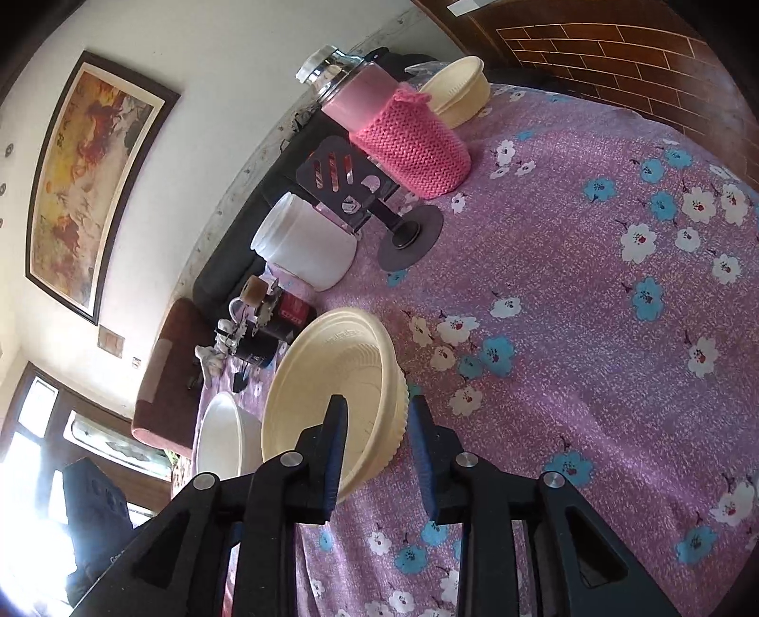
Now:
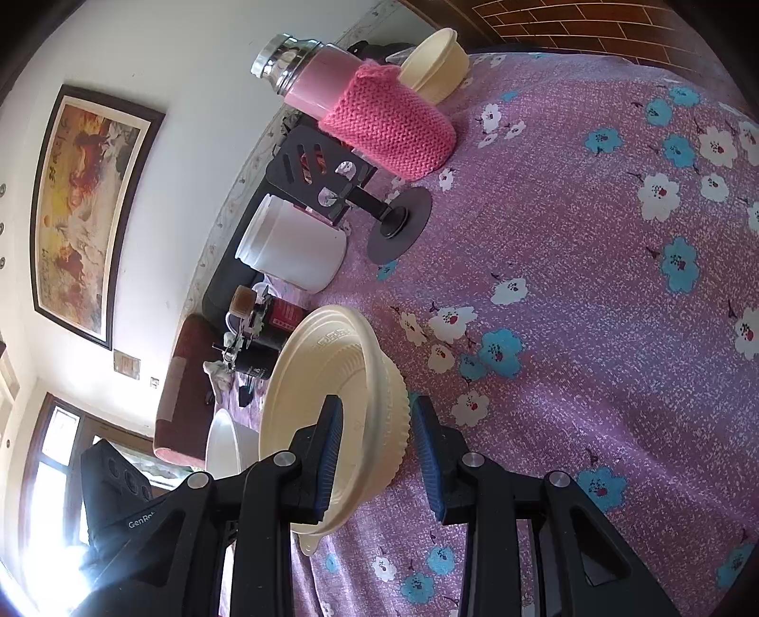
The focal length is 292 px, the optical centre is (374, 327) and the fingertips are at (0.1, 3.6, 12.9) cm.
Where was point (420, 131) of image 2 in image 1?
[441, 156]
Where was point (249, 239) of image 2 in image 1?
[269, 234]
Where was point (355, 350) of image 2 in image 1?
[363, 349]
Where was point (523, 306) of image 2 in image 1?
[517, 321]
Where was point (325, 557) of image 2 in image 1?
[319, 536]
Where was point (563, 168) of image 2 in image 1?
[562, 209]
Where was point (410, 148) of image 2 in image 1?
[429, 170]
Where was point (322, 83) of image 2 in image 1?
[361, 100]
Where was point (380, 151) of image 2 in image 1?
[402, 169]
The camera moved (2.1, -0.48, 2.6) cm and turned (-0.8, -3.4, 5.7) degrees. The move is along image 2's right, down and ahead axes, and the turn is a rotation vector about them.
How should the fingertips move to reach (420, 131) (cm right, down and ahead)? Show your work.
In image 1: (441, 156)
Lens distortion: large, but it has little effect on this depth
With the camera's turn undone = (441, 156) rotated by (0.8, 3.4, -5.7) degrees = (442, 141)
Disparity in x = 442 - 420 = 22 px
Pixels from centre = 442 - 374 = 68 px
Depth = (focal length * move right - pixels from centre * move ahead) / disparity = (292 * 2.1 - 68 * 2.6) / 22 = (613.2 - 176.8) / 22 = 436.4 / 22 = 19.8 cm
Right of the camera: about 3.7 cm
Down from the camera: about -16.1 cm
From the fingertips = (right, down, depth) - fingertips = (3.7, -16.1, 19.8) - (0.1, 3.6, 12.9) = (3.6, -19.7, 6.9) cm
Between the fingers? no
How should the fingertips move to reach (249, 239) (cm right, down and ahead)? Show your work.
In image 1: (269, 234)
Lens distortion: too large to triangulate
Depth: about 26.5 cm
Right of the camera: about -12.6 cm
Down from the camera: about -8.8 cm
From the fingertips = (right, down, depth) - fingertips = (-12.6, -8.8, 26.5) - (0.1, 3.6, 12.9) = (-12.7, -12.4, 13.6) cm
Between the fingers? no
